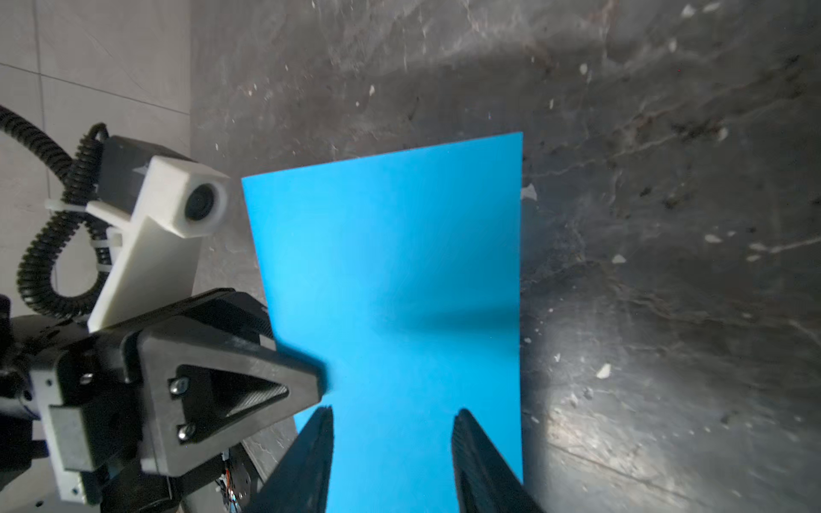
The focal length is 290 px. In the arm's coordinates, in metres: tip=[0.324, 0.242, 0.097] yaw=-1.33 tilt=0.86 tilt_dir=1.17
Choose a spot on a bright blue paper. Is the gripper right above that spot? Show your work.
Bright blue paper: at (386, 237)
Spot straight below the gripper: (453, 381)
Offset right in the image ≈ -0.016 m
Offset up in the image ≈ 0.058 m
Image right, in the arm's axes = (cos(yaw), sin(yaw)) = (cos(-1.33), sin(-1.33)) = (0.238, -0.971)
Image up, in the arm's axes = (-sin(yaw), cos(yaw)) = (0.971, 0.238)
Move = offset right × image right + offset up × image up = -0.016 × (0.238, -0.971) + 0.058 × (0.971, 0.238) = (0.053, 0.029) m
Target = tip + move = (0.324, 0.242) + (0.053, 0.029) = (0.377, 0.271) m
Distance to move = √(0.053² + 0.029²) = 0.060 m
Lined up (within 0.02 m)? 0.060 ≥ 0.02, so no
